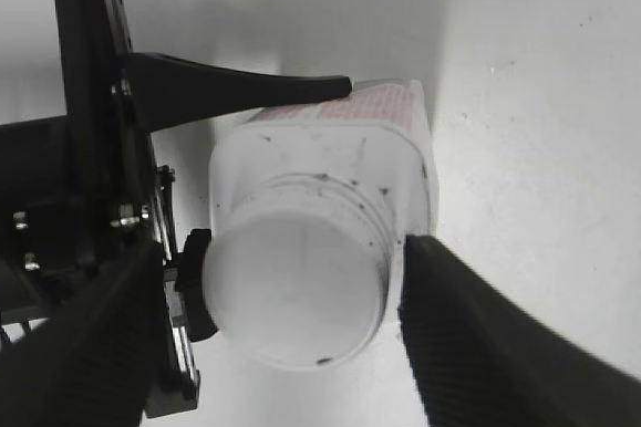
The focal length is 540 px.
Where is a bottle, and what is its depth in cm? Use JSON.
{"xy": [322, 186], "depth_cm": 12.5}
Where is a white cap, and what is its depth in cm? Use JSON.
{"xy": [295, 269], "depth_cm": 11.5}
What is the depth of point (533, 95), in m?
0.211
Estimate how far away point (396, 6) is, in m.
0.213
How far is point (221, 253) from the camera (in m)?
0.119
